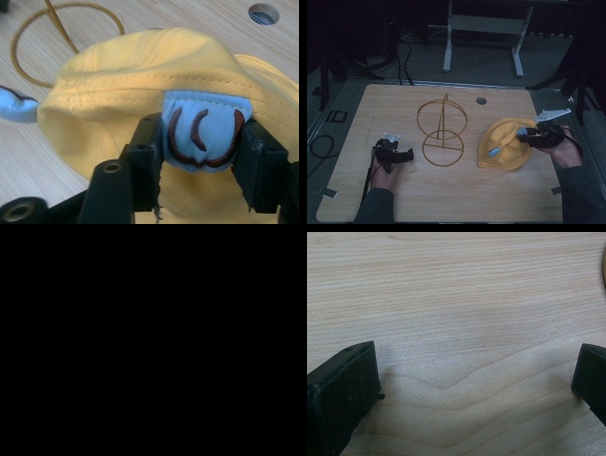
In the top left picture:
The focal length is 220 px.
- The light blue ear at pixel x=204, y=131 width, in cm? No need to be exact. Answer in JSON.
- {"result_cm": 3}
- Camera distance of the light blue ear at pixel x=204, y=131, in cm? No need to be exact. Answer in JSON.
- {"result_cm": 9}
